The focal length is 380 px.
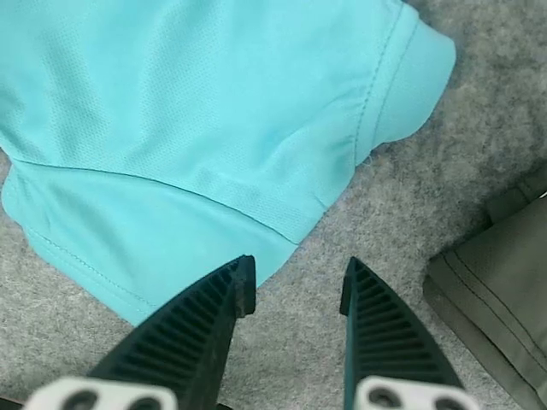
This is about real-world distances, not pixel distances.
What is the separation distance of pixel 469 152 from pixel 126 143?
0.175 metres

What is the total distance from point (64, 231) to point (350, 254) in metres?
0.156

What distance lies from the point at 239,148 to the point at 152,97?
47 millimetres

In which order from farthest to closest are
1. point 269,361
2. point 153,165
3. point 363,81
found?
point 269,361
point 153,165
point 363,81

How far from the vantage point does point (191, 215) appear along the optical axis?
0.207 metres

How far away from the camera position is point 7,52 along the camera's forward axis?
0.180 metres

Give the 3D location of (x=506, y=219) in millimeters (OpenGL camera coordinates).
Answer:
(112, -7, -193)

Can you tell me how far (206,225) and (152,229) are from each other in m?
0.029

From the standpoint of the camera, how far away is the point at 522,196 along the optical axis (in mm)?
196

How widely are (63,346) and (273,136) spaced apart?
177 millimetres

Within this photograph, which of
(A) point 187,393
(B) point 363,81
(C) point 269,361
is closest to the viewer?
(A) point 187,393

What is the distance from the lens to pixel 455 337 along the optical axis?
23.6 centimetres

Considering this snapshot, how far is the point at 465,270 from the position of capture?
0.645 ft

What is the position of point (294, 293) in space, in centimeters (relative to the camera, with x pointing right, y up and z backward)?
(0.7, -5.1, -22.2)

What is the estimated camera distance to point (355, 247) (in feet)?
0.709

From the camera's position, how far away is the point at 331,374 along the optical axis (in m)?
0.241

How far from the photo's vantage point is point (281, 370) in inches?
9.32

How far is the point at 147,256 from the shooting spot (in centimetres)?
21.4

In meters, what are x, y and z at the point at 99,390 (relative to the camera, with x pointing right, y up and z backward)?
(-0.034, -0.034, -0.071)

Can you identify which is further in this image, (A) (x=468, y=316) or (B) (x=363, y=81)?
(A) (x=468, y=316)

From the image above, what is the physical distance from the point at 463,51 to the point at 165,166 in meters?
0.157

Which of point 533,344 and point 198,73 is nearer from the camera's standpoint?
point 198,73

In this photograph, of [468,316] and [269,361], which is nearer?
[468,316]
